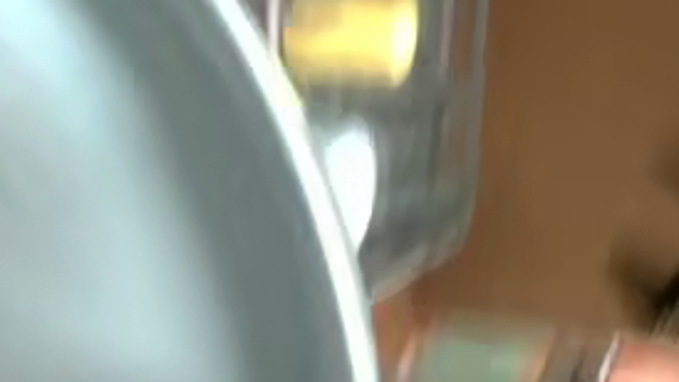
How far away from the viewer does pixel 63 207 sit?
0.13 metres

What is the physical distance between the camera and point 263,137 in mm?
119

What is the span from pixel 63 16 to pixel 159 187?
0.03 meters

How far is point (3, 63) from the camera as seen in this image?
0.409 feet

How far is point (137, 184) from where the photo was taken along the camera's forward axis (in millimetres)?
127

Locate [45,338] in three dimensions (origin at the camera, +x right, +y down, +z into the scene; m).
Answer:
(-0.048, 0.024, 0.135)

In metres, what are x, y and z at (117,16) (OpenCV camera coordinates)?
(-0.032, -0.026, 0.120)

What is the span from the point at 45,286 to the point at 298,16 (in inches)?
18.96

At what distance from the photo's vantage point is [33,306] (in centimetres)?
13.4

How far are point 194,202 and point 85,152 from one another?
1.9cm

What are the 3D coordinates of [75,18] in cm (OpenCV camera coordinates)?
(-3.9, -2.6, 12.1)

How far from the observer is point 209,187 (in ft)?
0.41

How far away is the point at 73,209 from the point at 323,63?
476mm

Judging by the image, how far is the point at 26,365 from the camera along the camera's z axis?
5.35 inches

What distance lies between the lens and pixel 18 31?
12.3 centimetres

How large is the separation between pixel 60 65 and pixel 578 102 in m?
0.89

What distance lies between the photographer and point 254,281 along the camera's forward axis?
0.13 meters
